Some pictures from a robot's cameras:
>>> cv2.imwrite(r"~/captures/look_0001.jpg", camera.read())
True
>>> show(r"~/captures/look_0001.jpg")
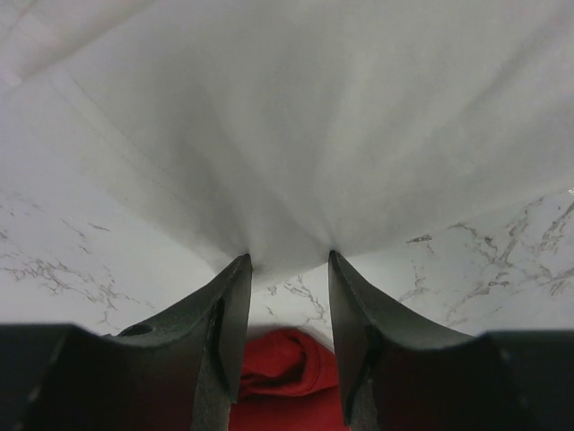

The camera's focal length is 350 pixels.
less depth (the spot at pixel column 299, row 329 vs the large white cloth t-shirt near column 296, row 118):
the large white cloth t-shirt near column 296, row 118
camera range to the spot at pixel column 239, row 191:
13.4 cm
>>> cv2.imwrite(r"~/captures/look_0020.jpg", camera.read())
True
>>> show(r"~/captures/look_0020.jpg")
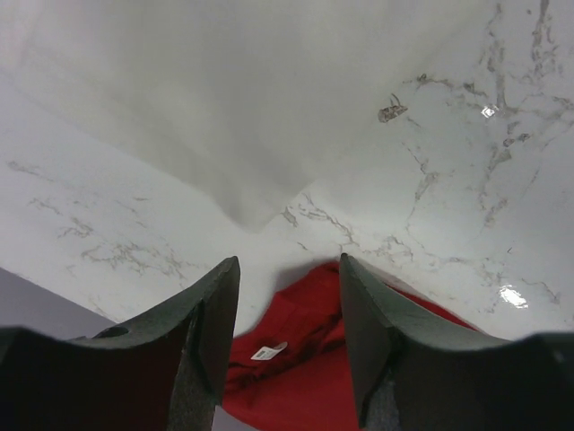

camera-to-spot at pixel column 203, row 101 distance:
14.4 cm
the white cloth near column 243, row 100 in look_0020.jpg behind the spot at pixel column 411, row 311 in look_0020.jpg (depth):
5.3 cm
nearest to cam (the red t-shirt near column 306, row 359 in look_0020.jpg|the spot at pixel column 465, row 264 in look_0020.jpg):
the spot at pixel column 465, row 264 in look_0020.jpg
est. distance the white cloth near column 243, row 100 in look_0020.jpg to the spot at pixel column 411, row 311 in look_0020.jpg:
10.1 cm
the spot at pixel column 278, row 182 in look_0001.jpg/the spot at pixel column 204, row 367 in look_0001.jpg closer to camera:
the spot at pixel column 204, row 367 in look_0001.jpg
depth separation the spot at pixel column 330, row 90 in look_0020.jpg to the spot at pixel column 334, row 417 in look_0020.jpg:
15.2 cm
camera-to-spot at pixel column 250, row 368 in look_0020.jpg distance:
29.7 cm
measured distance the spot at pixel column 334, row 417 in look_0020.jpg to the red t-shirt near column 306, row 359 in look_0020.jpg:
6.7 cm
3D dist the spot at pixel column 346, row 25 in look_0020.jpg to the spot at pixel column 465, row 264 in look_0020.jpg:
12.9 cm
